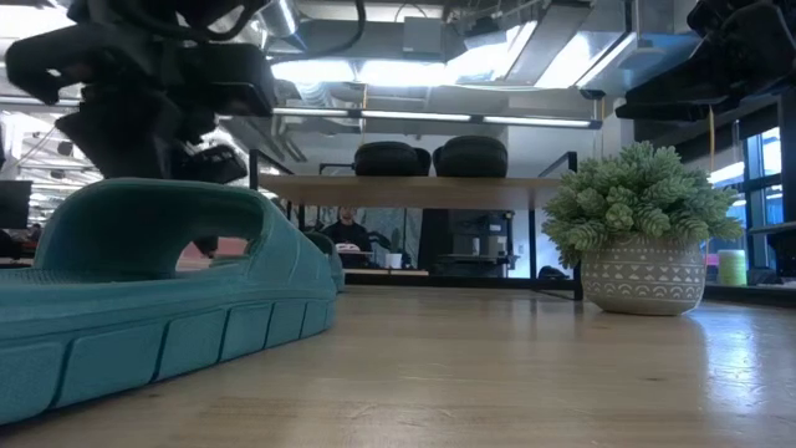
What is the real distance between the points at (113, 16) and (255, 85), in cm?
10.9
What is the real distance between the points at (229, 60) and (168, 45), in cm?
4.4
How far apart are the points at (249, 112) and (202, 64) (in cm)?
4.9
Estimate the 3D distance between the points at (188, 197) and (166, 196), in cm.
7.5
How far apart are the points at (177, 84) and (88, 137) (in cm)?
6.2
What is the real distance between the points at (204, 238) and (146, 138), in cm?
8.6
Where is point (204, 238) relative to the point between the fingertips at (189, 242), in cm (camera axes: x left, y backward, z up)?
0.3, -2.8, 0.1
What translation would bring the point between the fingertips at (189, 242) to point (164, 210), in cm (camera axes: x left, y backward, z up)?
-0.1, 3.0, 2.0
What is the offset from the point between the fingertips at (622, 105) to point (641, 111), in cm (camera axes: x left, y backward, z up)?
-3.2, -2.0, -0.1
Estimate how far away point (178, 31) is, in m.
0.306
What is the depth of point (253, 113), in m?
0.315
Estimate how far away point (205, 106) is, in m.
0.312
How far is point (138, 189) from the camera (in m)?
0.237
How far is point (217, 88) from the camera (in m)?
0.281
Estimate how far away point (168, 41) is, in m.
0.278
